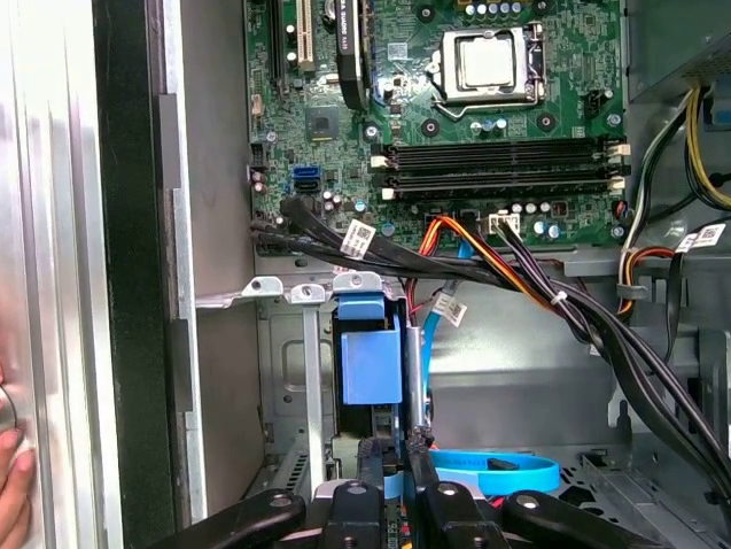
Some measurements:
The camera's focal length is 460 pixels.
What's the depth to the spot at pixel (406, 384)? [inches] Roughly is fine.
7 inches
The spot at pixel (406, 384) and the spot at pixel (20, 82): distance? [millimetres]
358 millimetres
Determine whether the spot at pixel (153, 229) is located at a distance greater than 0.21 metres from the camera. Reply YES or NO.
NO
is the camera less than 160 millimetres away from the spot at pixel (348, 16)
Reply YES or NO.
NO
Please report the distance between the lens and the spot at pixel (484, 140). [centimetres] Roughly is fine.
30 centimetres
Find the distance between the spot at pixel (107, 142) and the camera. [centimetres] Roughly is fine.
15 centimetres
